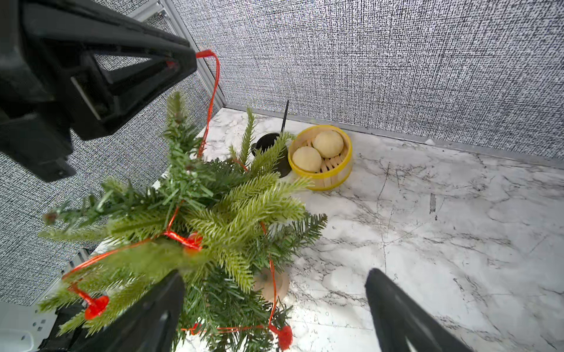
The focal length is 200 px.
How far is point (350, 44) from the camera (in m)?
0.441
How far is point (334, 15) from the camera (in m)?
0.421
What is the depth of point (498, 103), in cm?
36.9
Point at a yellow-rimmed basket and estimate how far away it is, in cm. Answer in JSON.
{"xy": [335, 170], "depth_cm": 46.1}
